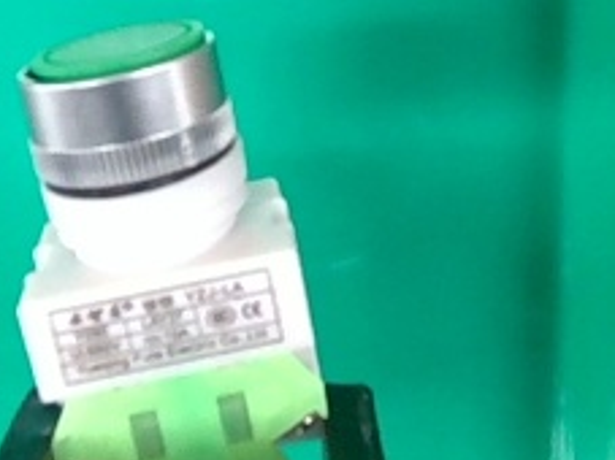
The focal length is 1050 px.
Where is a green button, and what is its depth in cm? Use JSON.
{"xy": [125, 50], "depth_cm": 14.4}
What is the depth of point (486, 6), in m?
0.23
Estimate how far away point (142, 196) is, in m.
0.13
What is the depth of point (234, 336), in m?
0.14
